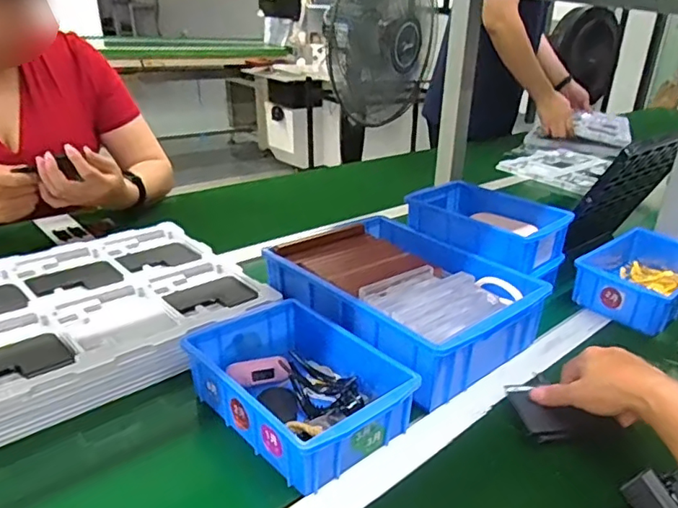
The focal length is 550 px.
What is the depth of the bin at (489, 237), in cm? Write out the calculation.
Opposite edges: (405, 197), (564, 255)
True span ≈ 23.7 cm
Span in the image = sqrt((564 - 405)^2 + (255 - 197)^2) = 169 px
Distance = focal length * true span / span in the image = 550 * 23.7 / 169 = 77.1 cm
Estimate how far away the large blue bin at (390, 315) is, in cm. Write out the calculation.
Opposite edges: (264, 252), (516, 355)
True span ≈ 33.3 cm
Span in the image = sqrt((516 - 264)^2 + (355 - 252)^2) = 272 px
Distance = focal length * true span / span in the image = 550 * 33.3 / 272 = 67.3 cm
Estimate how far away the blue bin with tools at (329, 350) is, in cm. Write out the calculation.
Opposite edges: (208, 325), (352, 467)
True span ≈ 19.1 cm
Span in the image = sqrt((352 - 208)^2 + (467 - 325)^2) = 202 px
Distance = focal length * true span / span in the image = 550 * 19.1 / 202 = 52.0 cm
